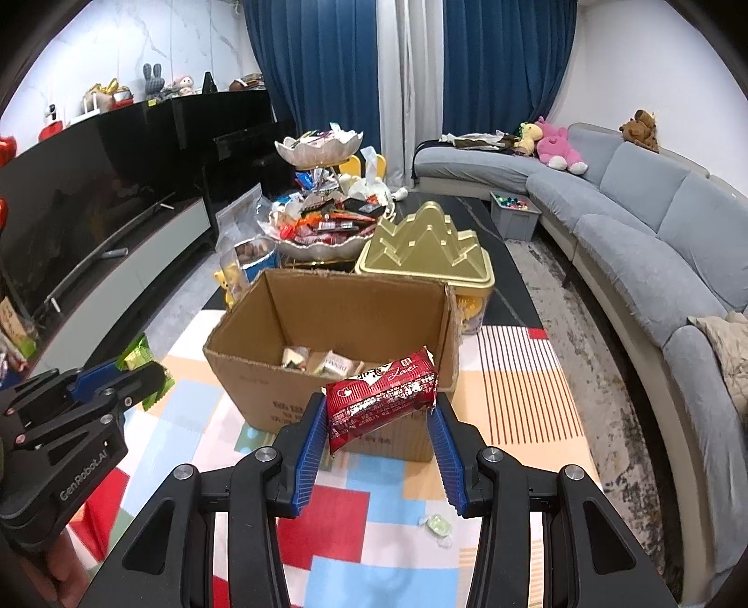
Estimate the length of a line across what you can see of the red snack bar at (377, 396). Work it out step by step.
Actual span ≈ 2.2 cm
Opposite edges: (368, 371), (388, 422)
Apparent span = √((388 − 368)² + (422 − 371)²) = 55 px
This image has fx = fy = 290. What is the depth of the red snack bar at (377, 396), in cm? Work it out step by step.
Depth = focal length × actual span ÷ apparent span = 290 × 2.2 ÷ 55 = 11.6 cm
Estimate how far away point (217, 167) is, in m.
1.429
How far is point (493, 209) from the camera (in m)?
1.613
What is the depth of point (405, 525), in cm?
25.0
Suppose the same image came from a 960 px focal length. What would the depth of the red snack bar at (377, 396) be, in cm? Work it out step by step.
Depth = focal length × actual span ÷ apparent span = 960 × 2.2 ÷ 55 = 38.4 cm
